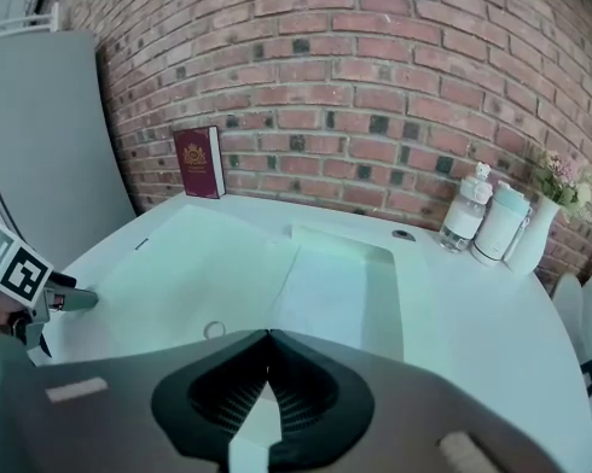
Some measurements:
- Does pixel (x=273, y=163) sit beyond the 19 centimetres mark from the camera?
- yep
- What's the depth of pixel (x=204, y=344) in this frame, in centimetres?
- approximately 7.5 centimetres
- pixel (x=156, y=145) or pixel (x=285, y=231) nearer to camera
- pixel (x=285, y=231)
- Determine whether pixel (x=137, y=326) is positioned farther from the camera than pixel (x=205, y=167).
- nope
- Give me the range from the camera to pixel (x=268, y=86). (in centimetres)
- approximately 36.6 centimetres
